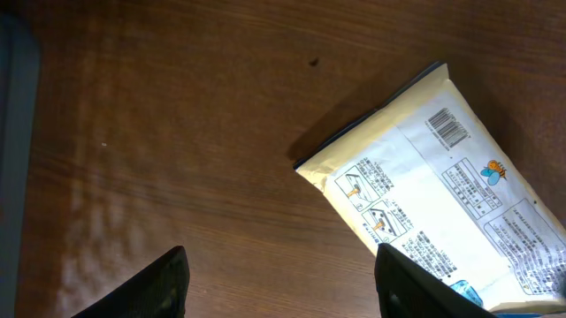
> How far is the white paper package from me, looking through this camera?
Around 20.5 cm.
